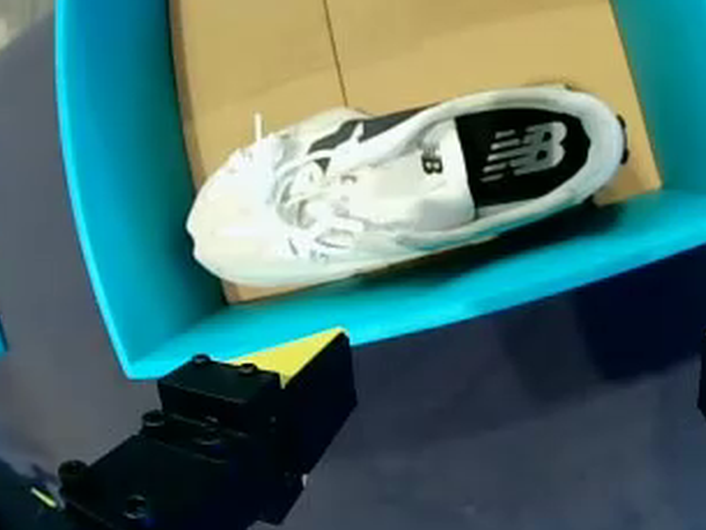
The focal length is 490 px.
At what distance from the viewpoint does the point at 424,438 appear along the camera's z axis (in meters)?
0.39

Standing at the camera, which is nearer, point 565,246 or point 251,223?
point 565,246

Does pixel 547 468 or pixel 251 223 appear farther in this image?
pixel 547 468

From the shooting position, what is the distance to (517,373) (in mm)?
359

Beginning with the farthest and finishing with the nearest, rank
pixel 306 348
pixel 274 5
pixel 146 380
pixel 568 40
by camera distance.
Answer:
pixel 146 380, pixel 274 5, pixel 568 40, pixel 306 348

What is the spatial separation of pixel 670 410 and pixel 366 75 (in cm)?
36.6

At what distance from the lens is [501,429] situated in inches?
14.68

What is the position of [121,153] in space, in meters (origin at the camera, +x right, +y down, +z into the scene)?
(-0.166, -0.063, 0.307)

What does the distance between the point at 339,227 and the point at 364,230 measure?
0.052ft

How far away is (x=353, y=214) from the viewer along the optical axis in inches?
10.48

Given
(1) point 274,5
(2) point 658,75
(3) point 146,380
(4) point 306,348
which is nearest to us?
(4) point 306,348

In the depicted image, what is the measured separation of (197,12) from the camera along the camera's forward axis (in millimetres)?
360

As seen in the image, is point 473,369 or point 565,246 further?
point 473,369

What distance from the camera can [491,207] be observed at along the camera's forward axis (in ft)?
0.93

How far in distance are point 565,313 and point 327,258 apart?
0.18 meters

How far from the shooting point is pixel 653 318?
12.72 inches

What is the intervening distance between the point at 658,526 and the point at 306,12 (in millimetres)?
555

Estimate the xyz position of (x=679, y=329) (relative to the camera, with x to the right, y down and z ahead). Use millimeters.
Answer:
(248, 63, 320)

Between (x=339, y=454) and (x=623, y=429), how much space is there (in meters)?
0.24

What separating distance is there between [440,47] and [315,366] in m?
0.28

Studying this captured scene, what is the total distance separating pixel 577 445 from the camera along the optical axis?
0.36m

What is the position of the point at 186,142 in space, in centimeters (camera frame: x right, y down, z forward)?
(-14.5, -9.1, 38.5)

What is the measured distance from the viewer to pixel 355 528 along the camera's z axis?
43.4cm
